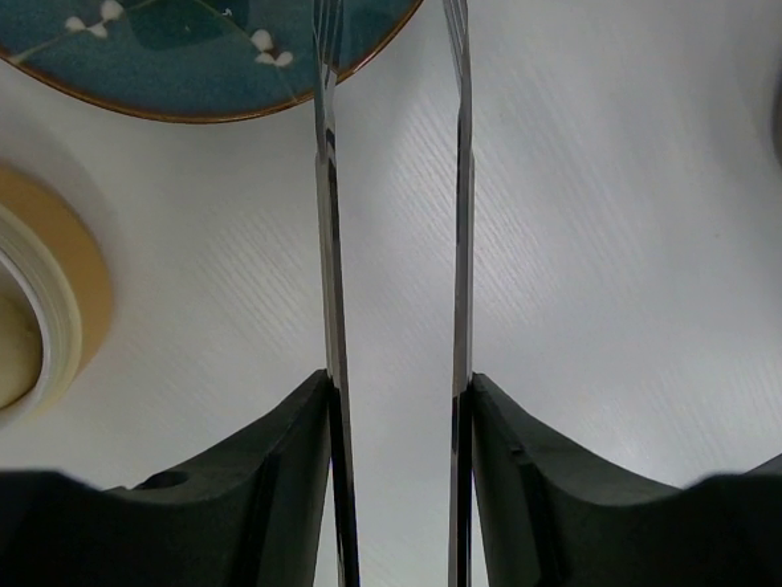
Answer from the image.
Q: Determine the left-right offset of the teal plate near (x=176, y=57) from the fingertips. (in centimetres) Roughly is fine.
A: left by 9
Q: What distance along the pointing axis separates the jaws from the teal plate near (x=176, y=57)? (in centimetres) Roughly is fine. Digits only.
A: 12
